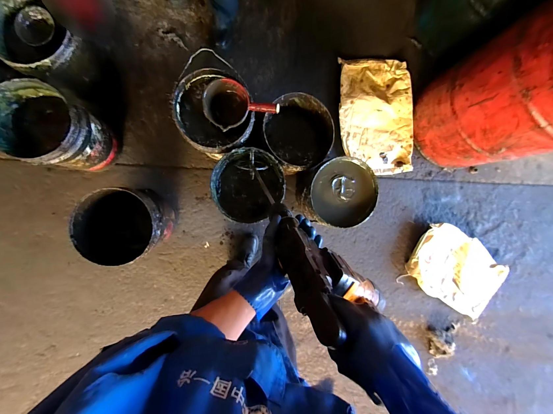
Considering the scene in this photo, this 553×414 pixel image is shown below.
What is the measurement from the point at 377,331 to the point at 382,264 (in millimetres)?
1305

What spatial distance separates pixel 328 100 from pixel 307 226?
3.699 feet

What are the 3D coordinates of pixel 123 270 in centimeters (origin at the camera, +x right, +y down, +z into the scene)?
(-86.5, 36.2, 134.0)

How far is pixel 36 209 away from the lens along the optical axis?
1.25 m

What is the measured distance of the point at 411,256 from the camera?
1494mm

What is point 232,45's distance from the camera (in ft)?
4.63

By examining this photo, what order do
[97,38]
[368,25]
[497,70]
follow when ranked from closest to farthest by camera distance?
[497,70] < [97,38] < [368,25]

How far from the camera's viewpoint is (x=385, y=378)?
28.3cm

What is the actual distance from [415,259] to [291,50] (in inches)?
57.43

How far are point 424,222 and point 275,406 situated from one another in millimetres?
1630

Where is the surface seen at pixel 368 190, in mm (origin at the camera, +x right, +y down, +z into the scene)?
(403, -74, 1038)

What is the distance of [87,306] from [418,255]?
1.95m

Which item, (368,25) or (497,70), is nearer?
(497,70)

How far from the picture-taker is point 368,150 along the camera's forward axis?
1.46m

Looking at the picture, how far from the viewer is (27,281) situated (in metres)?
1.30

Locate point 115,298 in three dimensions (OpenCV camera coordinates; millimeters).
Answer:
(-907, 515, 1337)

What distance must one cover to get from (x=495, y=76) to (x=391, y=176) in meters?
0.65

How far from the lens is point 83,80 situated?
1.07 meters

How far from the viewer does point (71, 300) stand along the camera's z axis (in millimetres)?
1322

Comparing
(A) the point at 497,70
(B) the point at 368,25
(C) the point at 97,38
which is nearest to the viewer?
(A) the point at 497,70

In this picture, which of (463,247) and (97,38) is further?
(463,247)

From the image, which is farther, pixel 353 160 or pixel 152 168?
pixel 152 168

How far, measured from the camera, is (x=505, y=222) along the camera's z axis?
5.475 ft
